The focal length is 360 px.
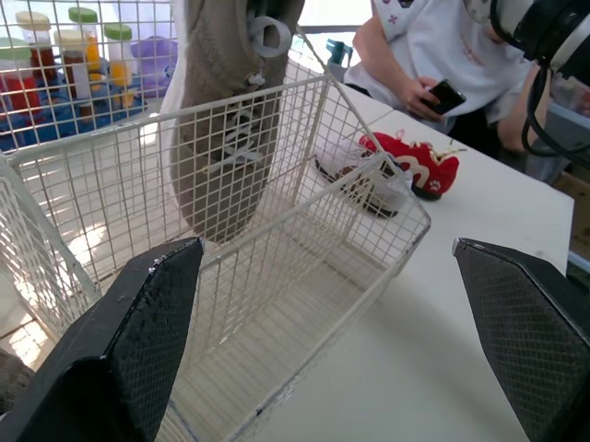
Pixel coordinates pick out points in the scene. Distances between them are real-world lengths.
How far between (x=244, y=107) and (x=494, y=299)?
218 millimetres

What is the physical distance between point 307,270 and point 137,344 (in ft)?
1.080

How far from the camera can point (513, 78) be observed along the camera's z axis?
3.293ft

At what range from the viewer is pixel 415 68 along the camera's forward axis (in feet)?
3.237

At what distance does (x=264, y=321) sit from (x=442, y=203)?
35.8 centimetres

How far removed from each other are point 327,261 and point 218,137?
0.197 m

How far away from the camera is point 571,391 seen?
0.059 meters

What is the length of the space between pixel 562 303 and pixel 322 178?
467 mm

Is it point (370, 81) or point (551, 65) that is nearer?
point (551, 65)

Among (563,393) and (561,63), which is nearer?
(563,393)

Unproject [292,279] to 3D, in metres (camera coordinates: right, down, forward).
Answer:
(-0.006, 0.061, 0.373)

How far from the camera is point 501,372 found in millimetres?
79

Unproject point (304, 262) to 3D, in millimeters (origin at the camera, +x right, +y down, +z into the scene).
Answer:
(7, 46, 392)

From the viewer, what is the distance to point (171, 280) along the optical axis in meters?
0.078

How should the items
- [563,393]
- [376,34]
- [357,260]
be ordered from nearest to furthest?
[563,393], [357,260], [376,34]

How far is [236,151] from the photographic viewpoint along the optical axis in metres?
0.282

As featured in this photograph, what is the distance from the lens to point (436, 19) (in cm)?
94.2

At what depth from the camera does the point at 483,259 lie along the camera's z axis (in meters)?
0.087

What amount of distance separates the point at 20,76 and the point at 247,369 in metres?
0.382

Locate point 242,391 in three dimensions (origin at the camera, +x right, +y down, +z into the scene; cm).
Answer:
(-4.3, 13.3, 28.0)

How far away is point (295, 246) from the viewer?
1.311ft

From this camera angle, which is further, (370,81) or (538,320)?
(370,81)

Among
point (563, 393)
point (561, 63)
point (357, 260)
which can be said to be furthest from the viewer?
point (357, 260)
